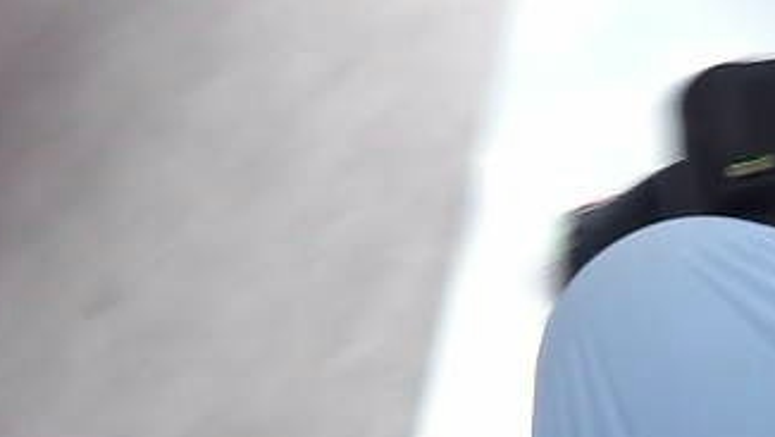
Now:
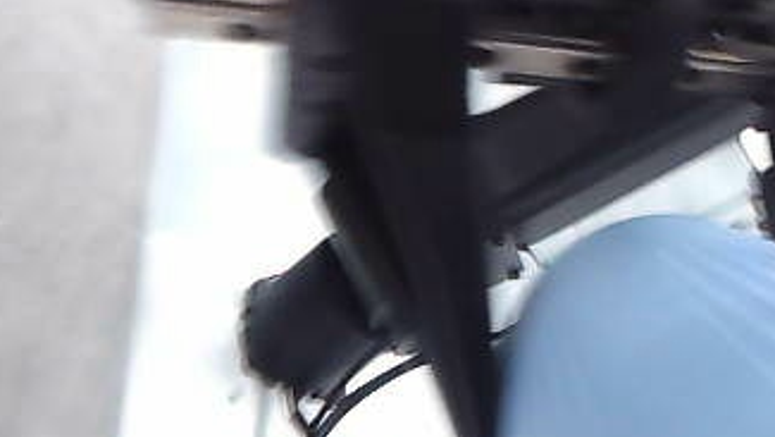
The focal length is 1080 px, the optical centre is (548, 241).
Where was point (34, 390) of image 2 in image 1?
[372, 288]
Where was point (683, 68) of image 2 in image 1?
moved
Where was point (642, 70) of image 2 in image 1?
moved
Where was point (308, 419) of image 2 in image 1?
hidden
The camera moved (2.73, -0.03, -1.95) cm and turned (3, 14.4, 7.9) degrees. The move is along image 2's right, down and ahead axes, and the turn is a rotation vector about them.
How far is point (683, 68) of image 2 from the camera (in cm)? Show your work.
In image 1: it moved, so can't triangulate
Depth ≈ 20.3 cm
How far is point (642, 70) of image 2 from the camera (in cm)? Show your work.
In image 1: it moved, so can't triangulate
Depth ≈ 19.9 cm
